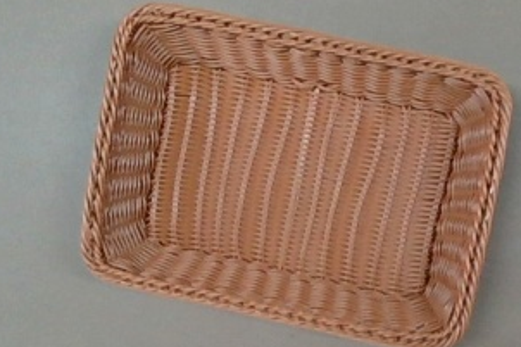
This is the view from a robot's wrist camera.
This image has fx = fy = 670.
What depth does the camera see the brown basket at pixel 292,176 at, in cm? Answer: About 62.8 centimetres from the camera.
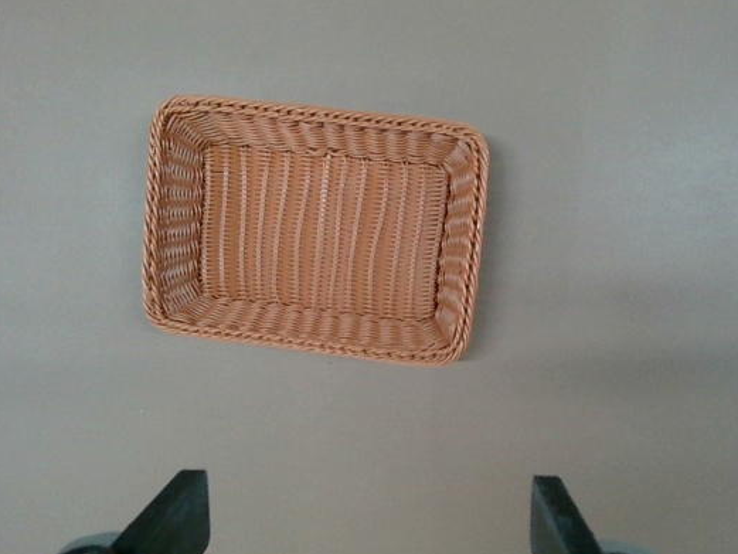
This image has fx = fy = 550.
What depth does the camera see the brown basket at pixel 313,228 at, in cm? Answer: About 61.5 centimetres from the camera.
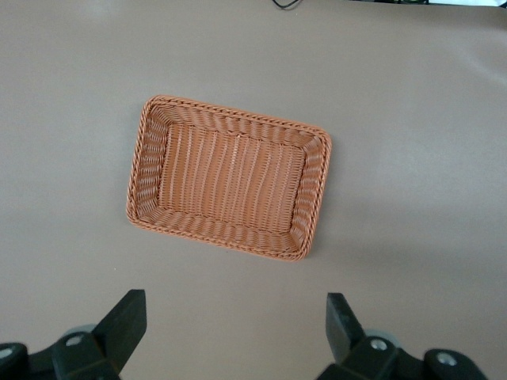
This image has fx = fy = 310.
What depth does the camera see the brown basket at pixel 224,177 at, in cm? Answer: About 60.7 centimetres from the camera.
